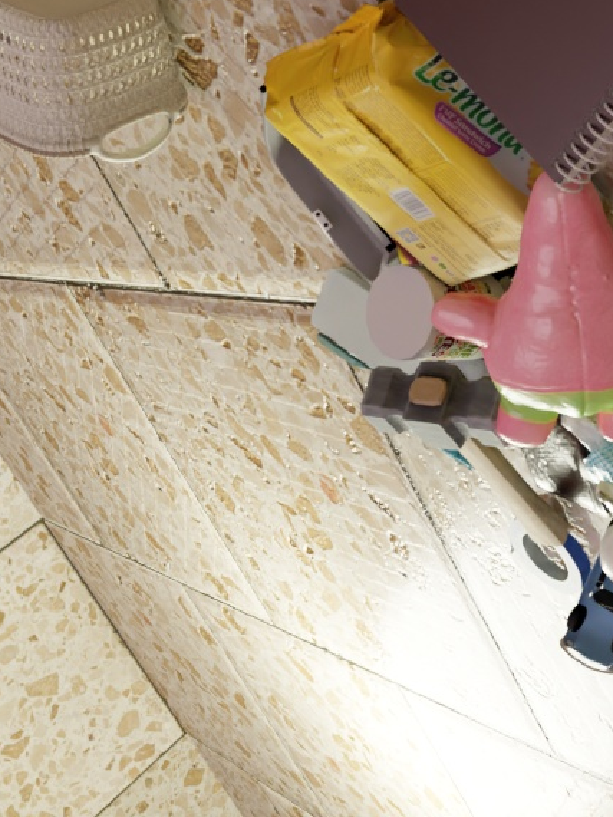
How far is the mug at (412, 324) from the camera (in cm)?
106.5
